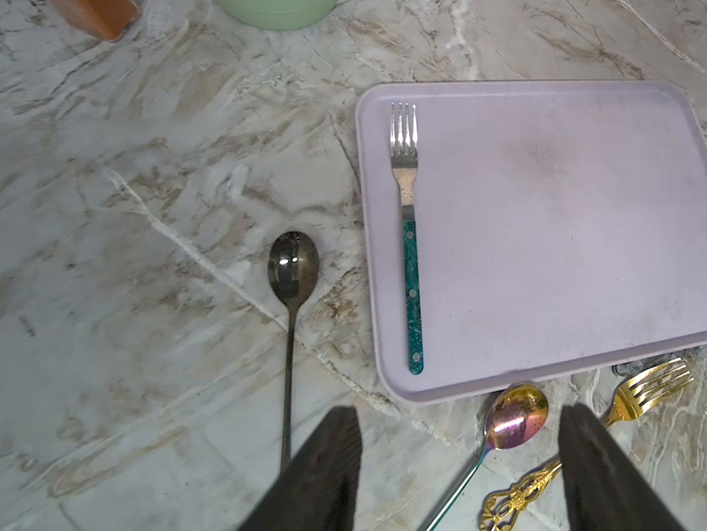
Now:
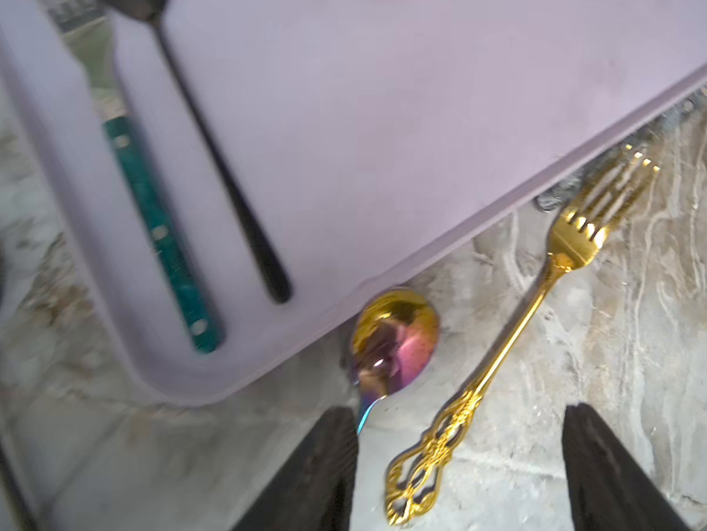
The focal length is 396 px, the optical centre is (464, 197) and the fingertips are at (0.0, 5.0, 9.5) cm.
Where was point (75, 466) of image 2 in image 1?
[316, 409]
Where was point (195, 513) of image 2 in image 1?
[370, 472]
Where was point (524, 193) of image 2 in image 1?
[608, 360]
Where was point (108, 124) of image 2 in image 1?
[406, 222]
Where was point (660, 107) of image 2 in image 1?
[699, 342]
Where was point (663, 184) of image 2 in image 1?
[689, 389]
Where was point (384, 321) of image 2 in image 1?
[519, 401]
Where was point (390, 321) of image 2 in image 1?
[518, 403]
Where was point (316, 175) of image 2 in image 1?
[496, 295]
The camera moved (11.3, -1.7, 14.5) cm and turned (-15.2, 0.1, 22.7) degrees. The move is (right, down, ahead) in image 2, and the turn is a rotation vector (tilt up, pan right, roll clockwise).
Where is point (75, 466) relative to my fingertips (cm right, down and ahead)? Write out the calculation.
In image 1: (316, 409)
Lens distortion: small
Corrected for the turn = (316, 409) rotated by (15.2, -0.1, -22.7) degrees = (395, 325)
Parallax in x = 395 − 75 = 320 px
Pixels from centre = 395 − 464 = -69 px
Depth = (focal length × move right − pixels from centre × move ahead) / parallax = (396 × 11.3 − (-69) × 14.5) / 320 = (4474.8 − (-1000.5)) / 320 = 5475.3 / 320 = 17.1 cm
Right of the camera ≈ -16.9 cm
Down from the camera ≈ 10.9 cm
Offset = (right, down, depth) − fingertips = (-16.9, 10.9, 17.1) − (0.0, 5.0, 9.5) = (-16.9, 5.9, 7.6) cm
Between the fingers? no
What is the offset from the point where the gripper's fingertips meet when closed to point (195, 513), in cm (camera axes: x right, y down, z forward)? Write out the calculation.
In image 1: (370, 472)
Lens distortion: small
Corrected for the turn = (370, 472) rotated by (15.2, -0.1, -22.7) degrees = (461, 352)
Parallax in x = 461 − 195 = 266 px
Pixels from centre = 461 − 464 = -3 px
Depth = (focal length × move right − pixels from centre × move ahead) / parallax = (396 × 11.3 − (-3) × 14.5) / 266 = (4474.8 − (-43.5)) / 266 = 4518.3 / 266 = 17.0 cm
Right of the camera ≈ -11.6 cm
Down from the camera ≈ 12.7 cm
Offset = (right, down, depth) − fingertips = (-11.6, 12.7, 17.0) − (0.0, 5.0, 9.5) = (-11.6, 7.7, 7.5) cm
Between the fingers? no
